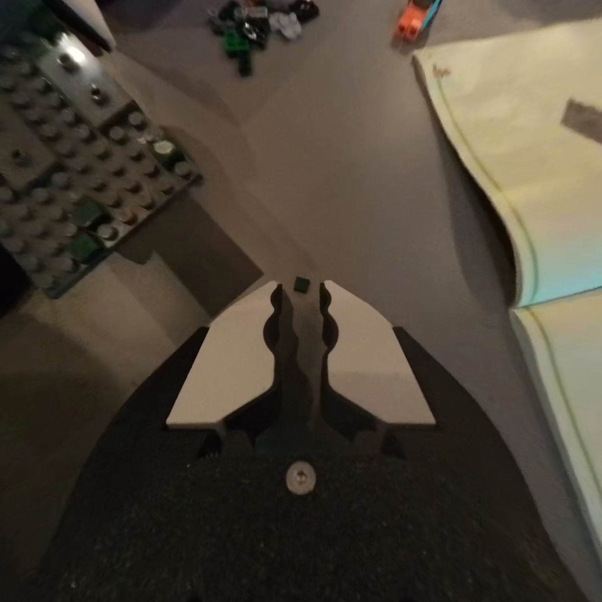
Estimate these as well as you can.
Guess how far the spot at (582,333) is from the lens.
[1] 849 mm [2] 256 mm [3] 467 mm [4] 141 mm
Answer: [4] 141 mm
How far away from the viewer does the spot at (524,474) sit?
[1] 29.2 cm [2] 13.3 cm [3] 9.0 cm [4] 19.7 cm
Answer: [2] 13.3 cm
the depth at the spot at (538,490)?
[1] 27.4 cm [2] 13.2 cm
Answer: [2] 13.2 cm
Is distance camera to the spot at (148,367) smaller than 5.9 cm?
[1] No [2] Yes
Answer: [1] No
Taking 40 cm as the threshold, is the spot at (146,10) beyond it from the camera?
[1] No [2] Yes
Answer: [1] No
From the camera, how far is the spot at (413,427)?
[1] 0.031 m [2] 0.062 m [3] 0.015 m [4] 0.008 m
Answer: [2] 0.062 m
